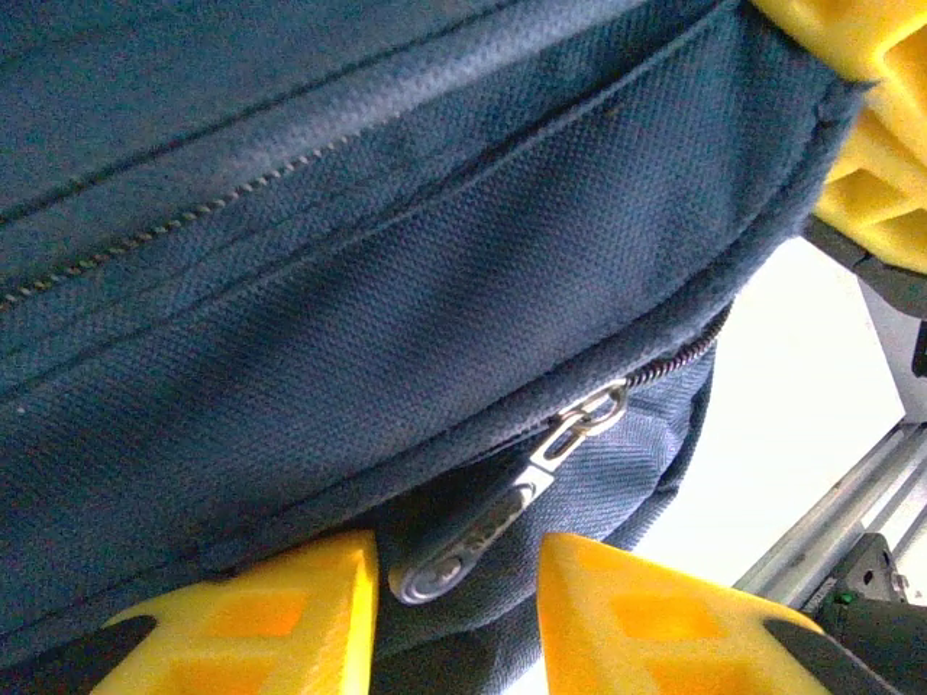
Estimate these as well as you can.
Operator: how should the end effector move to reach the bag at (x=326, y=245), relative to itself
Report lengths in cm. No need to be exact. Write numbers in words.
Robot: Left: two centimetres, up: five centimetres and back: zero centimetres.
Operator: How far back from the lens is the zipper, in cm? No need to be exact. Write numbers in words.
Robot: Eight centimetres.
